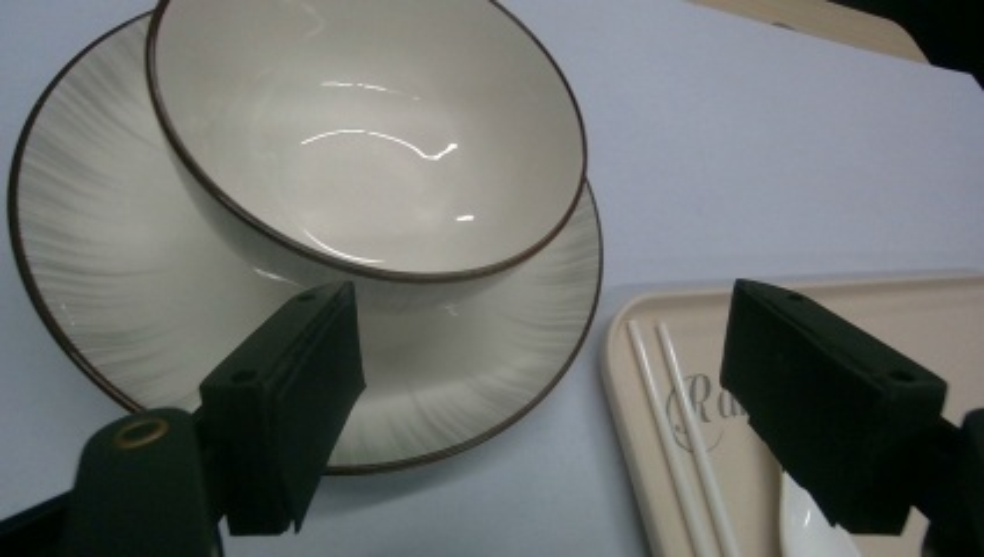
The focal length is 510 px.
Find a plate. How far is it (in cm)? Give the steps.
Pixel: (152, 295)
Endpoints: (15, 163), (556, 381)
Apparent size = √((556 − 15)² + (381 − 163)²) = 583 px
Real size ≈ 16.1 cm
Distance from the camera = focal length × real size ÷ apparent size = 510 × 16.1 ÷ 583 = 14.1 cm
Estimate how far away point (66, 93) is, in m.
0.144
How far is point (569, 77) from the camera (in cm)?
27.9
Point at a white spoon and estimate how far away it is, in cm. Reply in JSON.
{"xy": [808, 532], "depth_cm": 20.4}
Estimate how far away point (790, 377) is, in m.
0.081
